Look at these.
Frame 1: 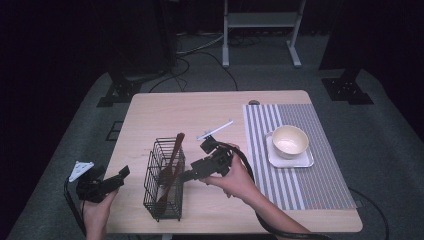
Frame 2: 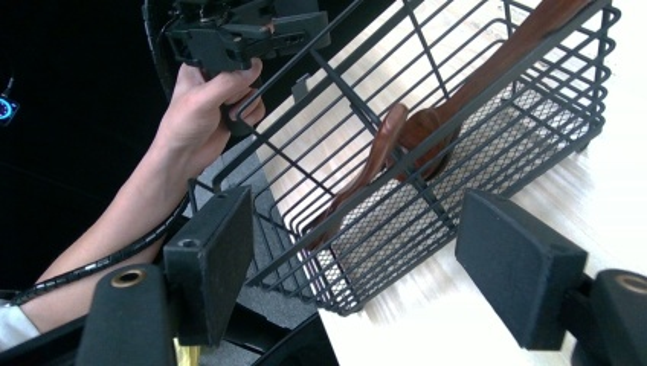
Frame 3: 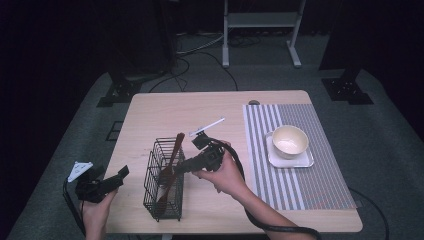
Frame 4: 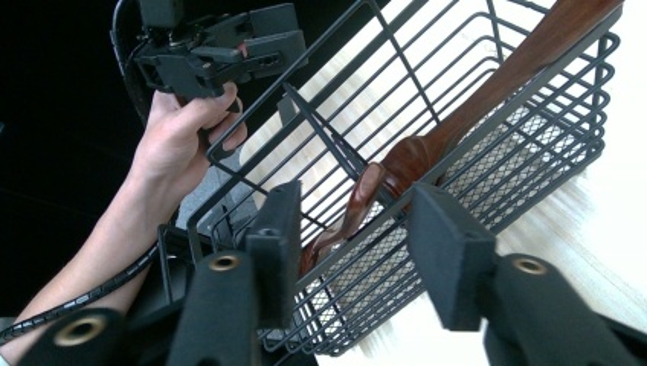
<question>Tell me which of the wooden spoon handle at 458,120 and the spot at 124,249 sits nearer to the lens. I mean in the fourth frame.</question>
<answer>The wooden spoon handle at 458,120.</answer>
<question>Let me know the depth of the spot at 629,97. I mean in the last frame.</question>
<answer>Roughly 20.5 cm.</answer>
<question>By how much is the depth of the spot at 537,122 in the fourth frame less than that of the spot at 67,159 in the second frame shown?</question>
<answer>74.8 cm.</answer>
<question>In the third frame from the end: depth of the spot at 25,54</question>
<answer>Roughly 80.0 cm.</answer>
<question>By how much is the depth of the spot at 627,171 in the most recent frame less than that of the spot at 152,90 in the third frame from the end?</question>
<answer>80.6 cm.</answer>
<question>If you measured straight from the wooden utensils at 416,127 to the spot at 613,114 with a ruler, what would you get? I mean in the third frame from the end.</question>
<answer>Roughly 13.2 cm.</answer>
